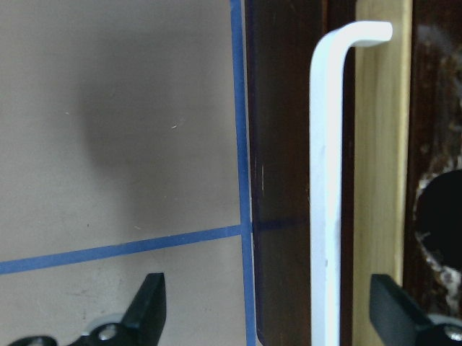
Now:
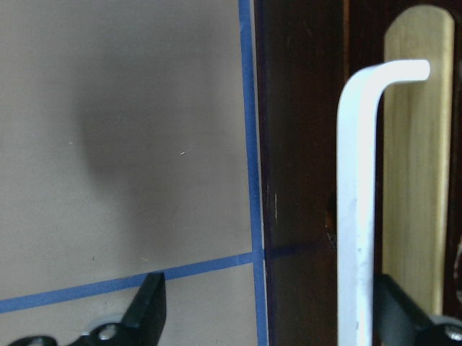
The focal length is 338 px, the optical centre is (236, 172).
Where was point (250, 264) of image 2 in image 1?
[239, 236]
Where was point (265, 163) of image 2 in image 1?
[253, 138]
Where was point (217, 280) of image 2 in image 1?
[207, 250]
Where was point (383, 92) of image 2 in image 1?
[353, 52]
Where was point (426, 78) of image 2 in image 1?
[389, 39]
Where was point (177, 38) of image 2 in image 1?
[171, 16]
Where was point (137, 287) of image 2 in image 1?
[130, 254]
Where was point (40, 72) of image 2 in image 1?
[39, 44]
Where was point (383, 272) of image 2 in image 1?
[354, 222]
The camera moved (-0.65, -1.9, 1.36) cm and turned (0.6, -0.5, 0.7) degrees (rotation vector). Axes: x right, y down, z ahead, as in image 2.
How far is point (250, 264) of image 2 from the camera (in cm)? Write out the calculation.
Match in image 1: (239, 236)
Lens distortion: small
With the camera's turn undone = (239, 236) rotated by (-0.6, 0.5, -0.7) degrees = (243, 240)
Disparity in y = 240 - 264 = -24 px
Pixels from centre = 240 - 172 = 68 px
Depth = (focal length · move down - pixels from centre · move ahead) / disparity = (338 · (-1.9) - 68 · 1.36) / (-24) = (-642.2 - 92.48) / (-24) = -734.68 / (-24) = 30.6 cm
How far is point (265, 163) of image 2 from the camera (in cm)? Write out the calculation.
Match in image 1: (253, 138)
Lens distortion: small
With the camera's turn undone = (253, 138) rotated by (-0.6, 0.5, -0.7) degrees = (256, 141)
Disparity in y = 141 - 163 = -22 px
Pixels from centre = 141 - 172 = -31 px
Depth = (focal length · move down - pixels from centre · move ahead) / disparity = (338 · (-1.9) - (-31) · 1.36) / (-22) = (-642.2 - (-42.16)) / (-22) = -600.04 / (-22) = 27.3 cm
